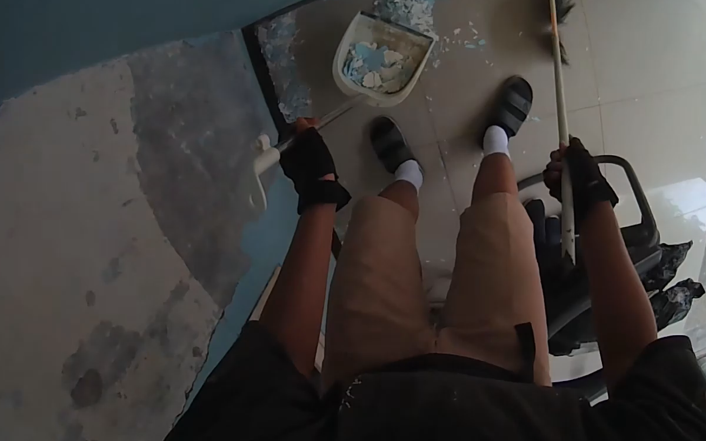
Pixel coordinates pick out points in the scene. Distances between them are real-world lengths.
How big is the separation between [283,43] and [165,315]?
94.0 centimetres

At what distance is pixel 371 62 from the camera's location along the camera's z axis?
100.6cm

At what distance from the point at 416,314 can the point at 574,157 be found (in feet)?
1.21

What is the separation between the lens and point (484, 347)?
474 mm

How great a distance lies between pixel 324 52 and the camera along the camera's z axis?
1.12 m

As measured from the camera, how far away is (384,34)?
970 millimetres

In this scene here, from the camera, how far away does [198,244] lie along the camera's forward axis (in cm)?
80.6

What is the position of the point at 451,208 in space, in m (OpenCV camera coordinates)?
(0.368, -0.042, 1.319)

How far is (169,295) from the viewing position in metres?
0.68

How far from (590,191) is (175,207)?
0.82 m

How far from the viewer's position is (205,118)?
87.2 cm

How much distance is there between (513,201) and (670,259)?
18.95 inches

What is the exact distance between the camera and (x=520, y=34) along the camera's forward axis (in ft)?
3.09

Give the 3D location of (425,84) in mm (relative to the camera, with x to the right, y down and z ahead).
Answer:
(225, -437, 1092)

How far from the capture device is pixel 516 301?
0.52 meters

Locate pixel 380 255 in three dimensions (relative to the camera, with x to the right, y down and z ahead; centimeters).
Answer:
(4.9, 6.2, 64.6)

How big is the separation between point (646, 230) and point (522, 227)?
16.85 inches
